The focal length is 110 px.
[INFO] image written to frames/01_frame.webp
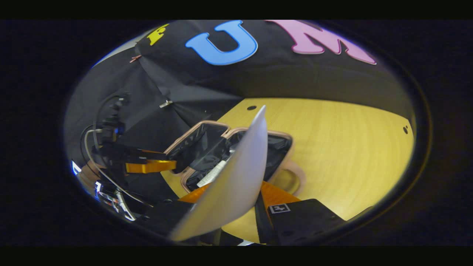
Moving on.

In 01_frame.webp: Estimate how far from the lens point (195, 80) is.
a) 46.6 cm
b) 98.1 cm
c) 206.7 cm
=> a
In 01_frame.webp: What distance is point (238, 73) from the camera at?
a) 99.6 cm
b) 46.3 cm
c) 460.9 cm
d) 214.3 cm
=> b
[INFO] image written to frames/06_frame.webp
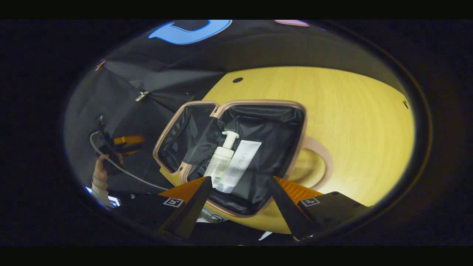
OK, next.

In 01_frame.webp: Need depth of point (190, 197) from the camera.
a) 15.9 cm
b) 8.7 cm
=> b
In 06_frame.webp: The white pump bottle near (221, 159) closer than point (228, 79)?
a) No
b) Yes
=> b
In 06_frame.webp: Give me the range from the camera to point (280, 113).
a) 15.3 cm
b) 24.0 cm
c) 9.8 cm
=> b
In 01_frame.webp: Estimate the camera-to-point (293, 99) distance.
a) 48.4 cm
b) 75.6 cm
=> a
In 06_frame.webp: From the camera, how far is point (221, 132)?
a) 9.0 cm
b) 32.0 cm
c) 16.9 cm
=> b
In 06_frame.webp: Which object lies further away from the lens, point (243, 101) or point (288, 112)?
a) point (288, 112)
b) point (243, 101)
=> b
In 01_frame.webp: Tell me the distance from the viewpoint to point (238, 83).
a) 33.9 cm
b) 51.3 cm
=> b
